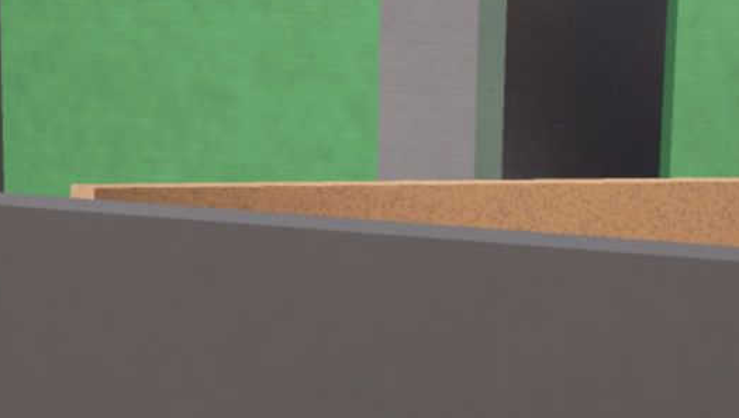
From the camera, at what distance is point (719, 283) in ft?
1.540

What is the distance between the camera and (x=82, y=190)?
3.465 ft

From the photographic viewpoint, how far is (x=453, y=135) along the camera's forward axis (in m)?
2.986

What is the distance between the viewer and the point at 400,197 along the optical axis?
1.098 metres

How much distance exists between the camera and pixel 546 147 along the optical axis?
2477 millimetres

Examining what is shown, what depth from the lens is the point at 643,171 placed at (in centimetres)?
244.1

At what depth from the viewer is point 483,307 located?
19.32 inches

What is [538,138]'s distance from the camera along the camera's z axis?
2479 mm

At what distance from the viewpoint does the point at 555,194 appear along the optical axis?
1113 millimetres
